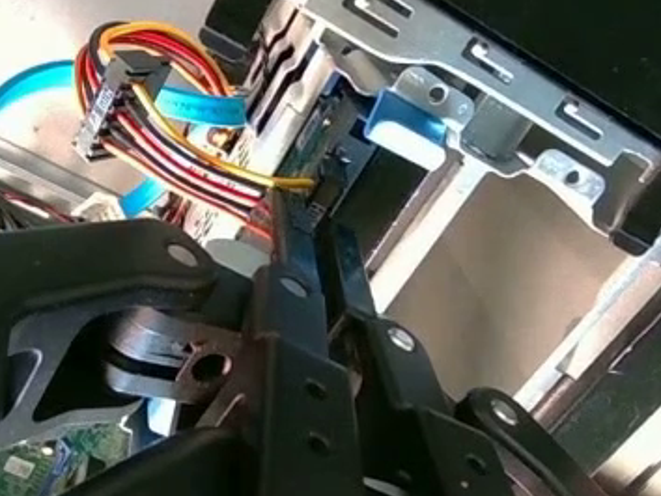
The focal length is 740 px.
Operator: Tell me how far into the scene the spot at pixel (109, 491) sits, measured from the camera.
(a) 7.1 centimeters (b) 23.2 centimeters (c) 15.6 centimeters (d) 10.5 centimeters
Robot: a
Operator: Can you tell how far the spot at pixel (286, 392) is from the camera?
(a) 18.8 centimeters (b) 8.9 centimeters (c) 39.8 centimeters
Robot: b
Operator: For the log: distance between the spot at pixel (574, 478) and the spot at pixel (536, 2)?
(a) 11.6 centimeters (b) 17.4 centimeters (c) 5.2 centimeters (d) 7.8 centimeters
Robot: d
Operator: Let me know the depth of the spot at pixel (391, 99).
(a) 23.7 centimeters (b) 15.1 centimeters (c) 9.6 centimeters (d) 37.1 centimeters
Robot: b
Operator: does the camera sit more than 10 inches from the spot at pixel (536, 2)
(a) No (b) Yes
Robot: a
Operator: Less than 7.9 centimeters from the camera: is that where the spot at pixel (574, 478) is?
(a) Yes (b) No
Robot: b
